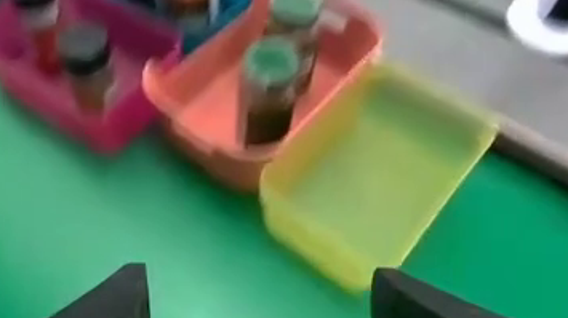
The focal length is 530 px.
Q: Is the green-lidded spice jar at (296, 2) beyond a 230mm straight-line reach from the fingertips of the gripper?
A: Yes
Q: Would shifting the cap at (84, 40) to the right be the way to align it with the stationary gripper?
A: Yes
